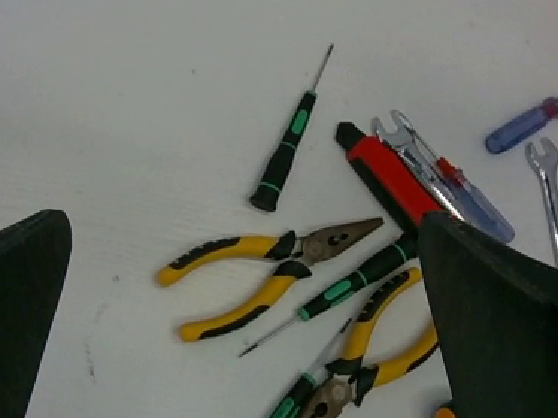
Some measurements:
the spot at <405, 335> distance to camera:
16.5 inches.
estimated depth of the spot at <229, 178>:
15.8 inches.
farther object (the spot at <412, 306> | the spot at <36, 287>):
The spot at <412, 306>.
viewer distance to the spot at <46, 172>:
14.3 inches.
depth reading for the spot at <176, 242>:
15.0 inches.
